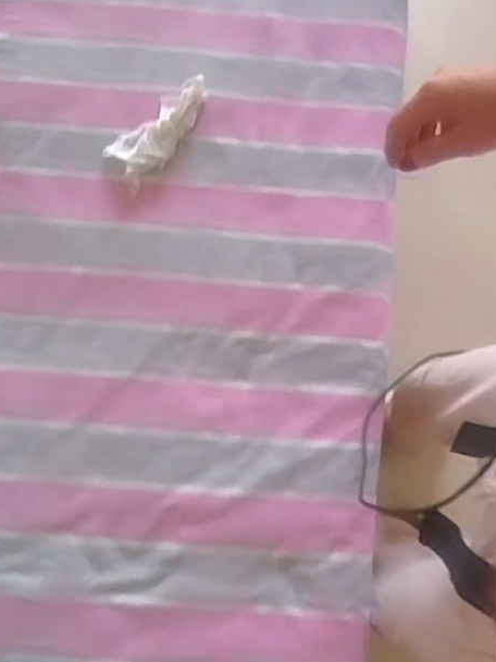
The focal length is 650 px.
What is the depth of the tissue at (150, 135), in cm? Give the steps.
Edge pixels: (107, 171), (205, 81)
Real size ≈ 17.1 cm
Size in the image = √((205 − 107)² + (171 − 81)²) = 133 px
Depth = focal length × real size / size in the image = 650 × 17.1 / 133 = 83.6 cm
